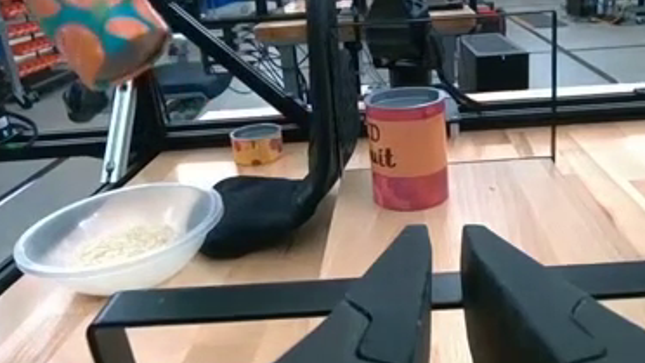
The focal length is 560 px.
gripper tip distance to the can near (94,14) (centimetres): 35.6
